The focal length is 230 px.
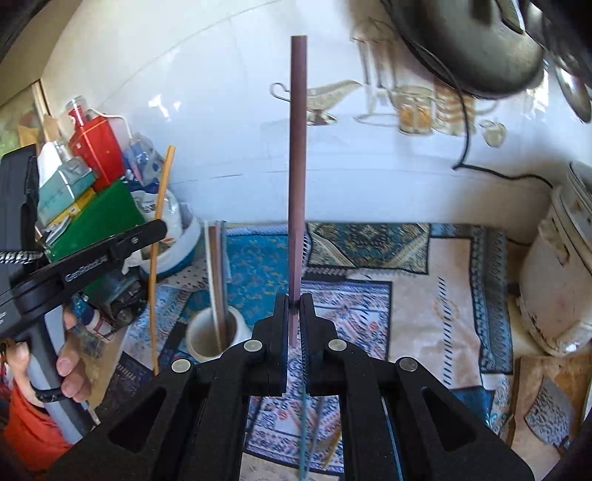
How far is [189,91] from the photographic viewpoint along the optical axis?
1.033 ft

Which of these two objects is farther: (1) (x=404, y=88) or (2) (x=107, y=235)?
(2) (x=107, y=235)

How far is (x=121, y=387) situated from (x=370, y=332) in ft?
1.678

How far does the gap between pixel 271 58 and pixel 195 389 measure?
0.372 meters

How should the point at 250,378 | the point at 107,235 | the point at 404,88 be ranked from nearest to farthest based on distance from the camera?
the point at 250,378
the point at 404,88
the point at 107,235

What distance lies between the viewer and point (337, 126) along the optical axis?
12.09 inches

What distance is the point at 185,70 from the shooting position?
283mm

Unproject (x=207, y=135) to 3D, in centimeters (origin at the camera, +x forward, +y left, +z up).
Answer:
(37.9, 15.6, 20.7)

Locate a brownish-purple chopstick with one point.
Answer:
(298, 167)

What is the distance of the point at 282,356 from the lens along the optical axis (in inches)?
3.04

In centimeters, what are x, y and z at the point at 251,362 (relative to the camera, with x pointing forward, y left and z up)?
(7.2, 1.3, -4.1)

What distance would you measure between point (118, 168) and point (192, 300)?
412 mm

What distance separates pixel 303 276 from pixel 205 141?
32.7 cm

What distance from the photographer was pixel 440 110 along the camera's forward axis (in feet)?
0.752

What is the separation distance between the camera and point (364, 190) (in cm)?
37.4

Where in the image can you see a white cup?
[210, 333]

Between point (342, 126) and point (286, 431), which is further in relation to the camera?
point (342, 126)

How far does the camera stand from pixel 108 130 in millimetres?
403

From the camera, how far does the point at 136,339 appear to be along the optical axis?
0.399 m
